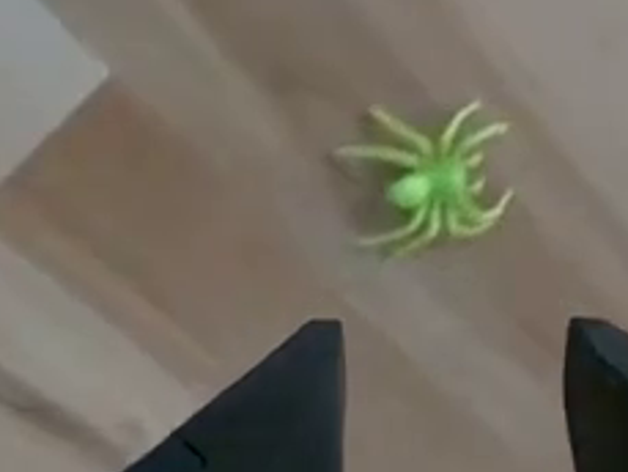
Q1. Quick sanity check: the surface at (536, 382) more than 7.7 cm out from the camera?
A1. Yes

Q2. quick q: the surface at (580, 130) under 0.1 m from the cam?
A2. No

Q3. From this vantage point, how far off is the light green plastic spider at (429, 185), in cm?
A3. 16.7 cm

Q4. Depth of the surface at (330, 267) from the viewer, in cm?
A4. 16.7 cm

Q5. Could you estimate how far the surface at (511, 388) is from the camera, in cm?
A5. 18.6 cm

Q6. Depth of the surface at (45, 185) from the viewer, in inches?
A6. 5.9 in

